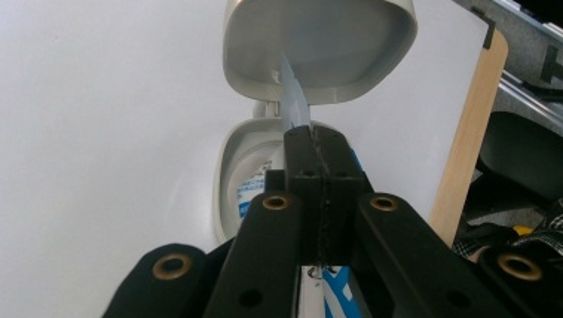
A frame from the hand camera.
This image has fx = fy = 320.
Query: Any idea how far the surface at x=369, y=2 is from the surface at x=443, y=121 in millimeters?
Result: 250 mm
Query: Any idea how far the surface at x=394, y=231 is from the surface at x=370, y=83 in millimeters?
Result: 109 mm
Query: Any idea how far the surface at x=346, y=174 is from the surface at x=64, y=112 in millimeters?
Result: 246 mm
